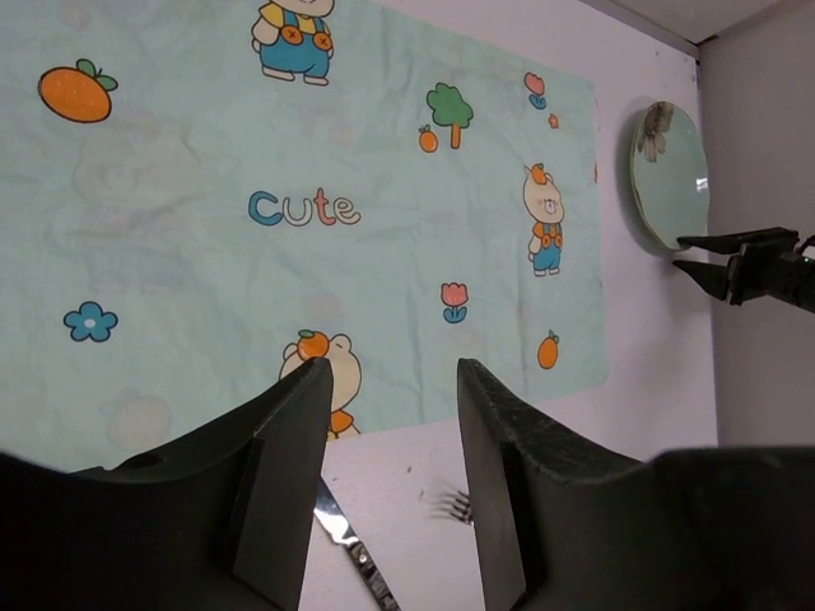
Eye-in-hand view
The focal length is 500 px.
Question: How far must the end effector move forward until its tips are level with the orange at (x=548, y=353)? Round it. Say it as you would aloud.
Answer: Nine inches.

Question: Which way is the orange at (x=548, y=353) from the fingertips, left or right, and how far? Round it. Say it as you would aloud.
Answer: Six inches right.

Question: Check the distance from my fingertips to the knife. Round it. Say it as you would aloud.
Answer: Eleven inches.

